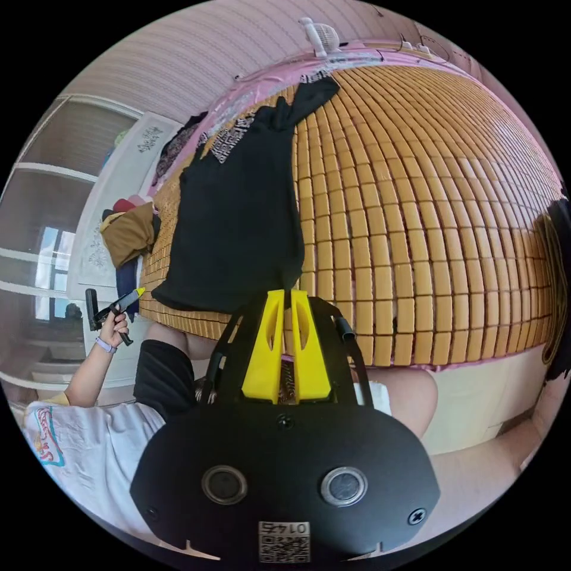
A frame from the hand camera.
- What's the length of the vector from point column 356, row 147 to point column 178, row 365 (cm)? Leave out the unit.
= 61.7
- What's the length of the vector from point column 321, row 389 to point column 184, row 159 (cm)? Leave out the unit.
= 104.7
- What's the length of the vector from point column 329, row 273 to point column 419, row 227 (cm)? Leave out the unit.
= 12.1
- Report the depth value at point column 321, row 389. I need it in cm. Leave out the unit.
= 5.8
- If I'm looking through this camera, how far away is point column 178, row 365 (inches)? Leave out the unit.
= 14.7
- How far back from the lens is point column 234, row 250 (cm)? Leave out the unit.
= 26.3
